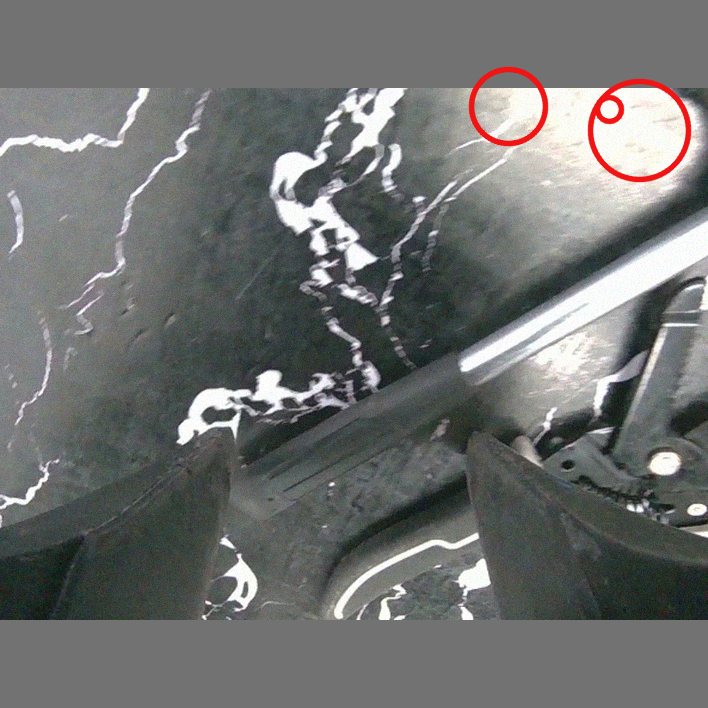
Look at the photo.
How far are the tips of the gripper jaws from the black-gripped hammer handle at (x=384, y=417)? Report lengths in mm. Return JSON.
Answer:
{"answer_mm": 19}
